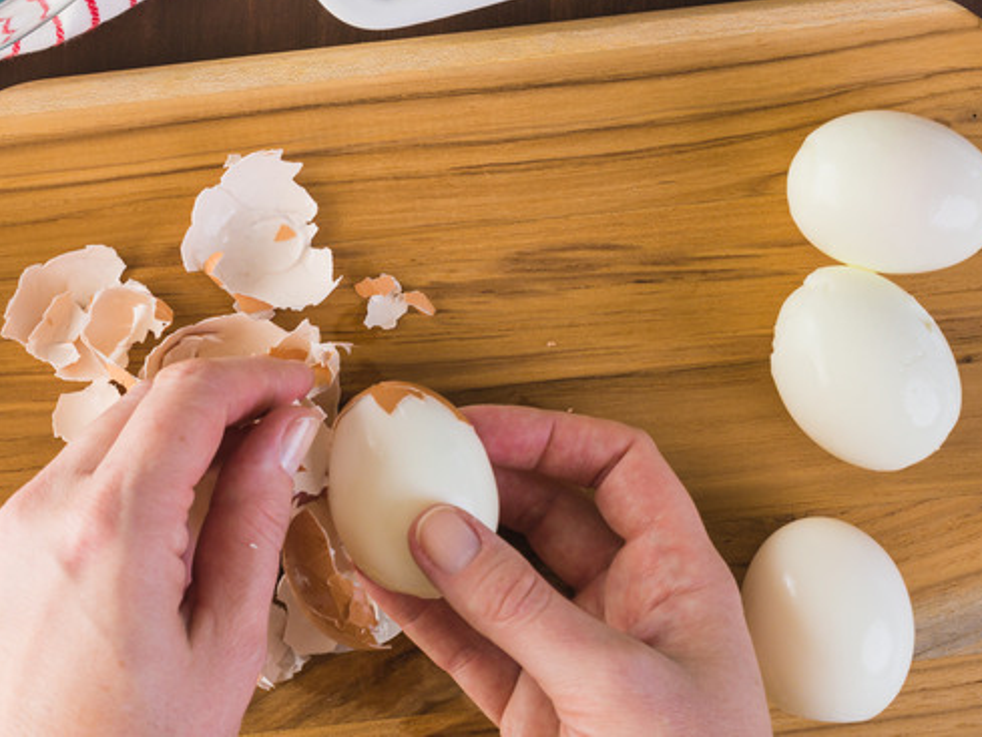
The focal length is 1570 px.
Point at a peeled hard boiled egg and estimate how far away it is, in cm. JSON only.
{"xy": [402, 476], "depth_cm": 39.2}
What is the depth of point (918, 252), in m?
0.422
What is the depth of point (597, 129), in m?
0.451
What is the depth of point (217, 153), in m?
0.451
